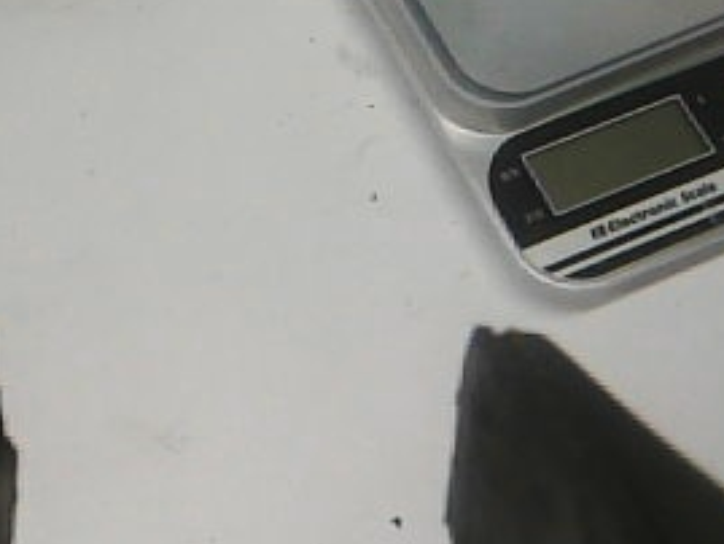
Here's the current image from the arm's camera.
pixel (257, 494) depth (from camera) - 36.8 centimeters.
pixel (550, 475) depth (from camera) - 10.3 centimeters.
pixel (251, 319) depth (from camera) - 38.7 centimeters.
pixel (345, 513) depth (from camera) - 36.9 centimeters.
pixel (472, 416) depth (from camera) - 12.2 centimeters.
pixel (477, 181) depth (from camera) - 38.9 centimeters.
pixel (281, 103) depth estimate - 41.5 centimeters.
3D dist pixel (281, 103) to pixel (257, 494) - 12.2 centimeters.
